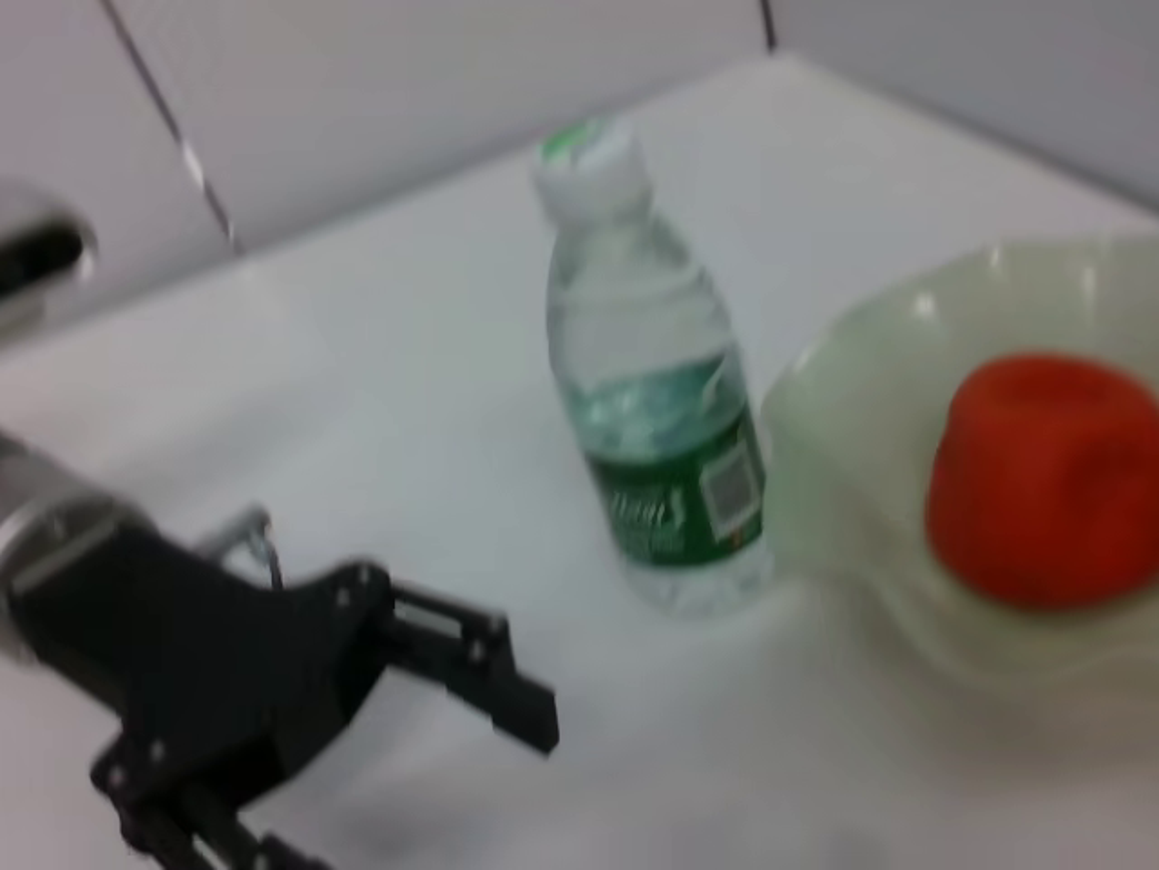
* **the bottle at (656, 444) width, estimated:** 5.7 cm.
* **the plate at (853, 437) or the bottle at (656, 444) nearer camera:** The bottle.
* **the orange at (1044, 481) camera range:** 32.7 cm.
